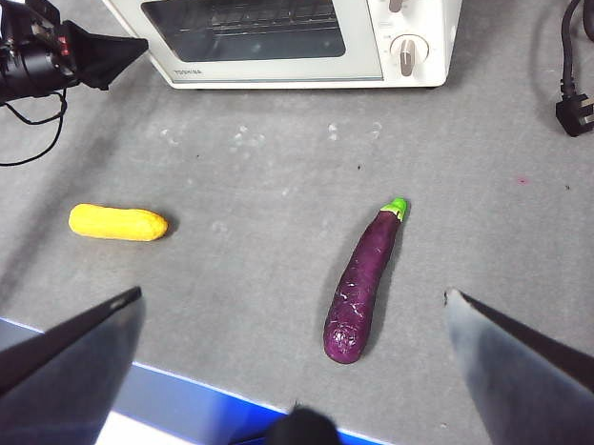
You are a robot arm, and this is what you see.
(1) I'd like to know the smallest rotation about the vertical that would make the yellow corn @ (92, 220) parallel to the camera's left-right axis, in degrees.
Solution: 13
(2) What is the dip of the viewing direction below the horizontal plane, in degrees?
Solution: 58
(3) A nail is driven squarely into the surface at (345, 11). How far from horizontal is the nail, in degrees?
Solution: 4
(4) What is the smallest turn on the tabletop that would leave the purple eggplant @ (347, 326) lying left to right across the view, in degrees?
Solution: 69
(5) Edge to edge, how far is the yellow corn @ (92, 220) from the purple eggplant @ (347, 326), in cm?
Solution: 22
